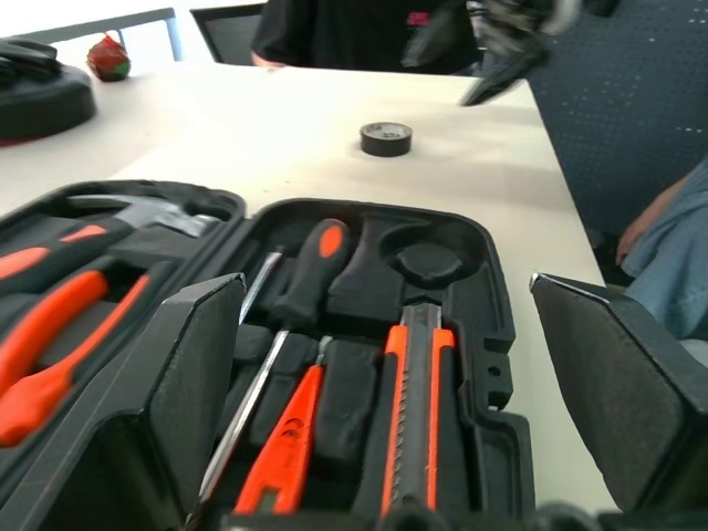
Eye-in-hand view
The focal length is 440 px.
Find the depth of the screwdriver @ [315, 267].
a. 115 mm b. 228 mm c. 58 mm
b
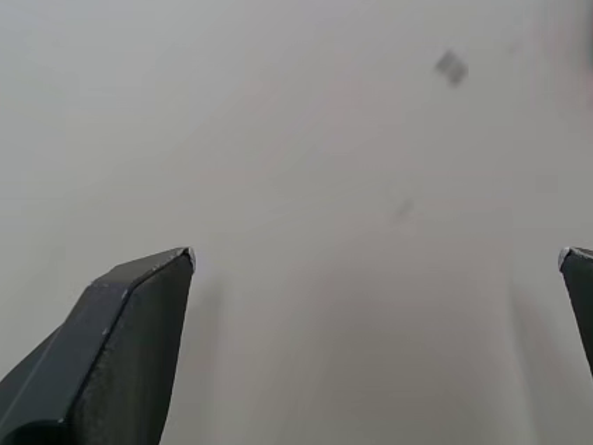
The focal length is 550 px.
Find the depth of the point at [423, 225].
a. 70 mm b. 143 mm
b
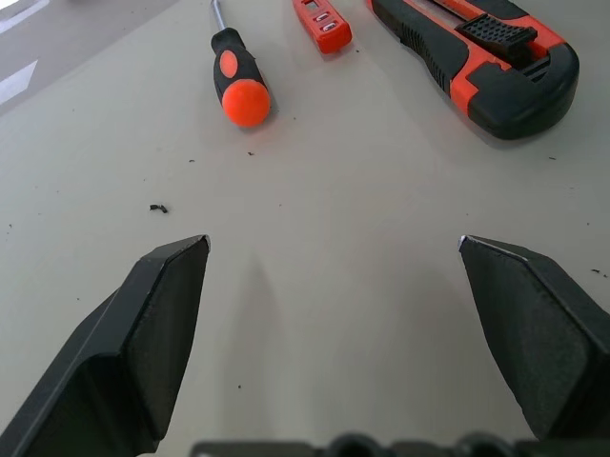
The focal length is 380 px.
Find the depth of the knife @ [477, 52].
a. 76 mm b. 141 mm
b
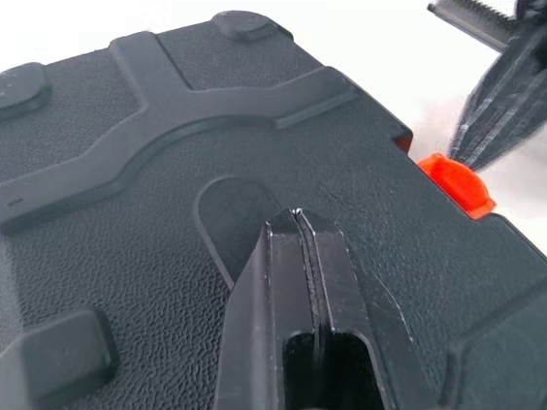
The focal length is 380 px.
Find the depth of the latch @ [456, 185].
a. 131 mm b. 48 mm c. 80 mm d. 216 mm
a
